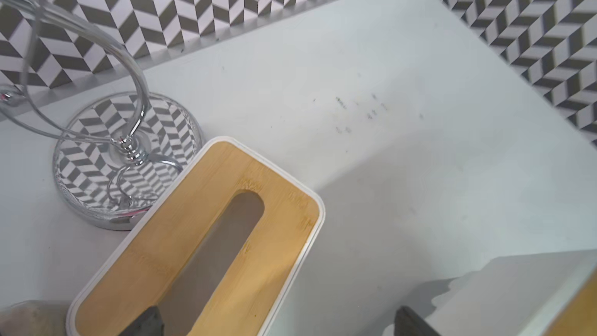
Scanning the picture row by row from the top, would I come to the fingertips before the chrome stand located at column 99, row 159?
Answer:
no
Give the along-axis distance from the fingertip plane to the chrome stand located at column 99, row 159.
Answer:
~7.0 in
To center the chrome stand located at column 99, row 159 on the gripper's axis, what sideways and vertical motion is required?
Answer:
6.6 in to the left and 1.2 in down
